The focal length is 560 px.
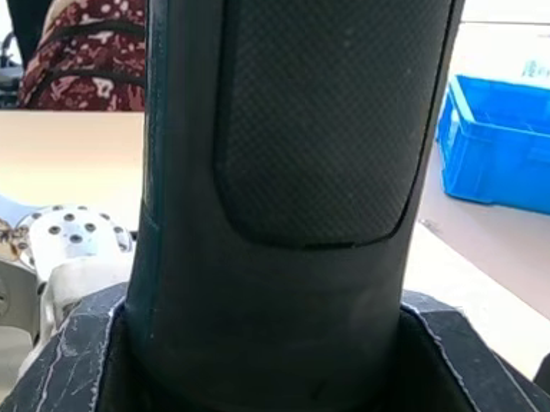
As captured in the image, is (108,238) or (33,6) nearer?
(108,238)

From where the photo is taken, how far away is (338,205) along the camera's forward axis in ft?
0.20

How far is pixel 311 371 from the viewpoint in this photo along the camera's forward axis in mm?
68

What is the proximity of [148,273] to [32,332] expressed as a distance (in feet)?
0.74

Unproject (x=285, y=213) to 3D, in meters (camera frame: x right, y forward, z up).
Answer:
(0.001, 0.061, -0.001)

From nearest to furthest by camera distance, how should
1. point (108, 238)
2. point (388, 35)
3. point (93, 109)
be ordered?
point (388, 35), point (108, 238), point (93, 109)

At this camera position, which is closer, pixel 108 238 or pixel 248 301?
pixel 248 301

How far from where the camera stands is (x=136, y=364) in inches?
2.87

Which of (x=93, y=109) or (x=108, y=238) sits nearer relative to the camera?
(x=108, y=238)

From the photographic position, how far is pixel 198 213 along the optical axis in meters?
0.06

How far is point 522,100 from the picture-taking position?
794 millimetres

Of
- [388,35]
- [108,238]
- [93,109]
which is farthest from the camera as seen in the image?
[93,109]

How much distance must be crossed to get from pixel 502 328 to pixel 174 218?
365 mm

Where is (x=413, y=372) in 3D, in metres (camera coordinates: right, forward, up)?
(0.018, 0.074, -0.022)

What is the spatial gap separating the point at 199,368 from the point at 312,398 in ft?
0.05

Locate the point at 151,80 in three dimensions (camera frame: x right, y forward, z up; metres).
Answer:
(-0.014, 0.063, 0.014)

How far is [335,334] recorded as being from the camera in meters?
0.07

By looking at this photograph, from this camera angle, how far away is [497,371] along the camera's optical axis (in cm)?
6.8

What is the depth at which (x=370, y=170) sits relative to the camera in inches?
2.44

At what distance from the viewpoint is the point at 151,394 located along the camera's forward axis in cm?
7.3

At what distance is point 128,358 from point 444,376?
0.130 feet

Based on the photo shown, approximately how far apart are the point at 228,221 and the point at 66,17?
2.800 ft

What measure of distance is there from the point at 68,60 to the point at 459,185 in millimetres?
570
